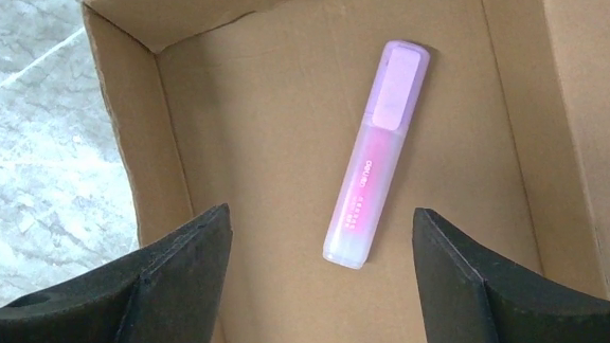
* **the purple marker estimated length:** 0.12 m
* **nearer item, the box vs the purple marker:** the box
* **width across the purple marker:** 0.02 m
